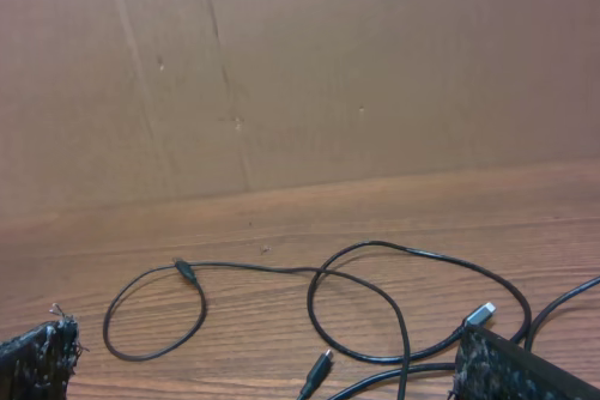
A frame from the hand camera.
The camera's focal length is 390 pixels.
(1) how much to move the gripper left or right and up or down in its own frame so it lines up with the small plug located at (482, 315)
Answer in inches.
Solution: To line the gripper up with the small plug located at (482, 315) in its own frame, it should move 6.6 in right and 5.5 in down.
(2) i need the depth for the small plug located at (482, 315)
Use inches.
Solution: The range from the camera to the small plug located at (482, 315) is 12.1 in.
